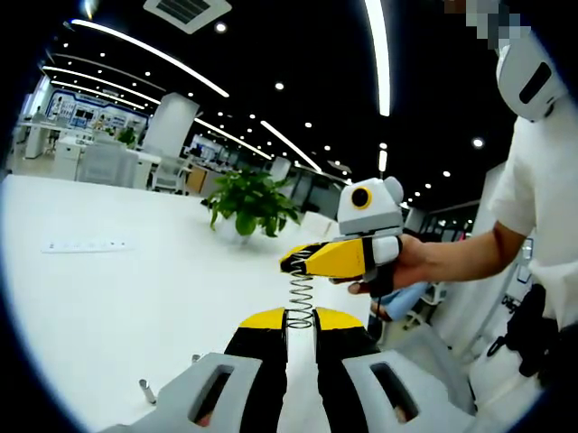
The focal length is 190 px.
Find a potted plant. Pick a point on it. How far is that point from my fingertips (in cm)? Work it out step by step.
Where the fingertips would meet: at (301, 308), depth ≈ 11.6 cm
Potted plant: at (247, 198), depth ≈ 62.4 cm
Ahead = object depth - fingertip depth = 62.4 - 11.6 = 50.8 cm
Right of the fingertips ≈ -16.6 cm
Down from the fingertips ≈ -13.1 cm
Distance = sqrt(ahead^2 + right^2 + down^2) = sqrt(50.8^2 + (-16.6)^2 + (-13.1)^2) = 55.0 cm
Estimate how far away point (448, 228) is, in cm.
377.6
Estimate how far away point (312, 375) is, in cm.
25.3
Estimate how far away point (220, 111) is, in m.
4.897
